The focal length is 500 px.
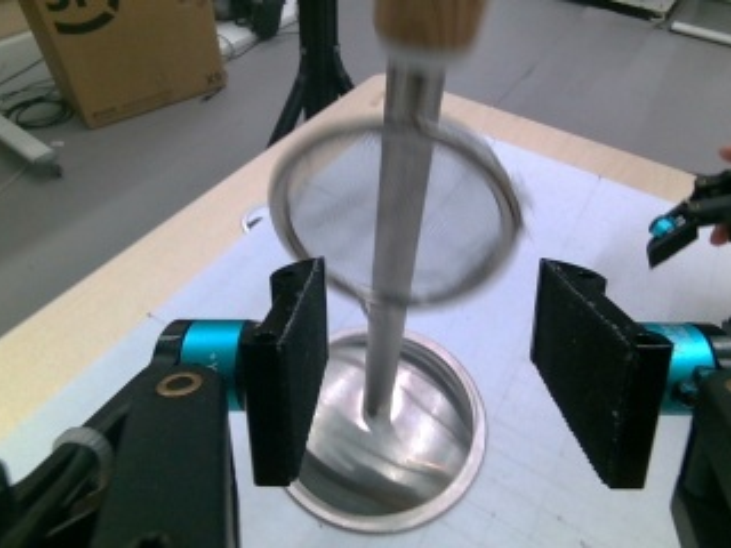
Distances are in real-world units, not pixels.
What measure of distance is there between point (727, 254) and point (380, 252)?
0.429 metres

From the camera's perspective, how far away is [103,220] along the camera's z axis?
1.381m

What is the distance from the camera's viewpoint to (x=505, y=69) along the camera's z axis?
7.437 feet

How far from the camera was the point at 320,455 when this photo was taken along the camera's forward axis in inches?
12.25

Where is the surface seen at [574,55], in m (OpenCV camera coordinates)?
(1.055, -1.102, 2.443)

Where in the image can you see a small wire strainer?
(396, 211)

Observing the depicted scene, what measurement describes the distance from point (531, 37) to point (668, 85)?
2.405 feet

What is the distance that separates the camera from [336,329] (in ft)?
1.277

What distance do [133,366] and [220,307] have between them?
0.076 m

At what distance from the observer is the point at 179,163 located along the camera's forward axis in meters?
1.581

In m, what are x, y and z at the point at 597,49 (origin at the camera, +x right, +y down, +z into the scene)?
(1.212, -1.177, 2.523)

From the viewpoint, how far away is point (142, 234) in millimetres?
1349

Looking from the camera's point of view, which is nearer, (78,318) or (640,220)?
(78,318)

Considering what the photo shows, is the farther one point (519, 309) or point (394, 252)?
point (519, 309)

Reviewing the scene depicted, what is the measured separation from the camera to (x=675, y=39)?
267.6 centimetres

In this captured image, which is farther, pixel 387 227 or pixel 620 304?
pixel 620 304

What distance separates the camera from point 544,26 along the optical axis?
8.933ft

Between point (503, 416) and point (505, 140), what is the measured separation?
394 millimetres
